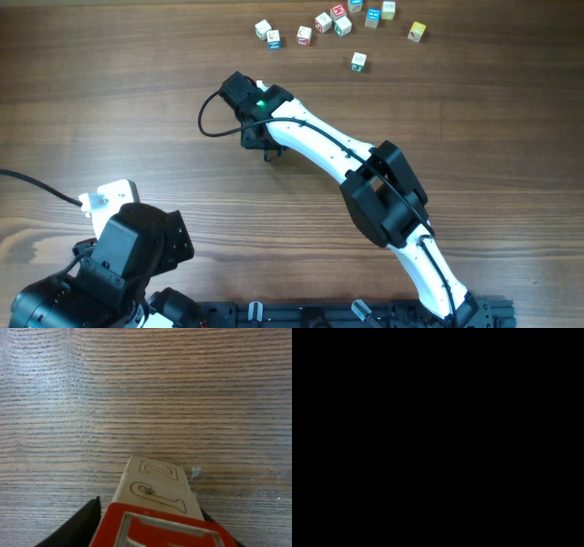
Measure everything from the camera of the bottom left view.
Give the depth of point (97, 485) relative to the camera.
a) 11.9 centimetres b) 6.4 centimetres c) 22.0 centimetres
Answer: a
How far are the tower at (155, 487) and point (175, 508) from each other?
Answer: 1.6 centimetres
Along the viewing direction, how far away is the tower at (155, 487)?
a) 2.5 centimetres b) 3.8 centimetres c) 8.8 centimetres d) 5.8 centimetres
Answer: c
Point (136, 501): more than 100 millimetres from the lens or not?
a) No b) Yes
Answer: a
